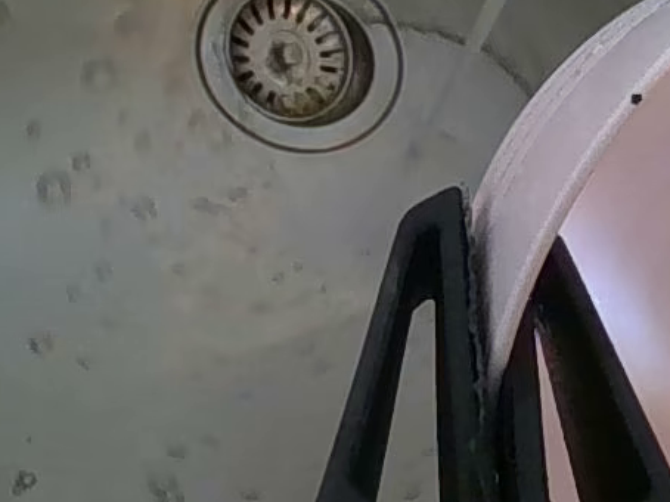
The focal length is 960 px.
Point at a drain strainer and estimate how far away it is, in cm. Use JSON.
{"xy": [297, 39], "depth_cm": 54.1}
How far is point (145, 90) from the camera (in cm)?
50.9
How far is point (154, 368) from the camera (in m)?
0.48
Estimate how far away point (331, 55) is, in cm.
54.5
